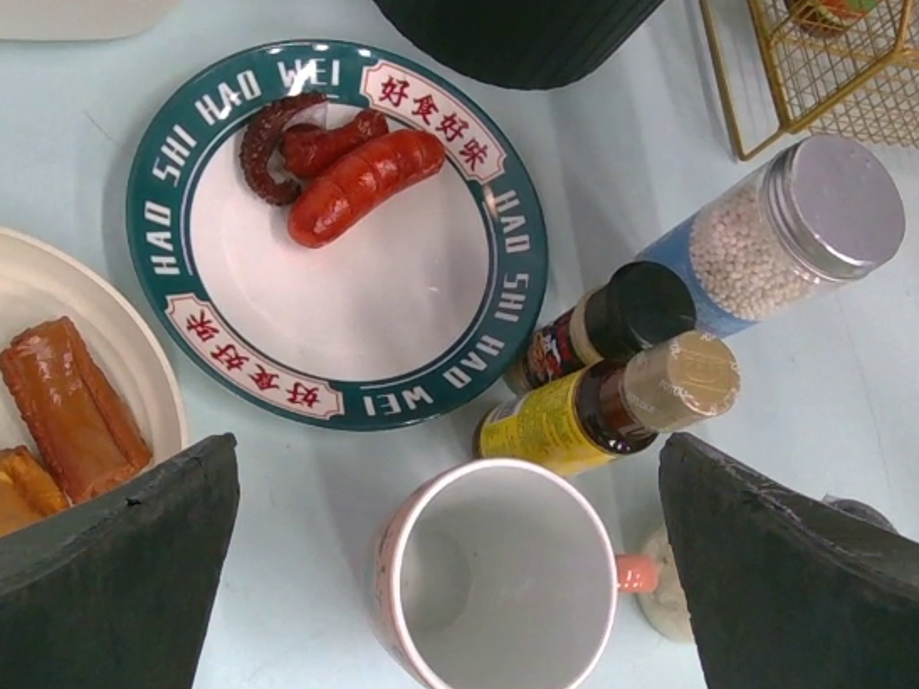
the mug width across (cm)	8
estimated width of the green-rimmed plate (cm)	20
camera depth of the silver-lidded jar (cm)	27
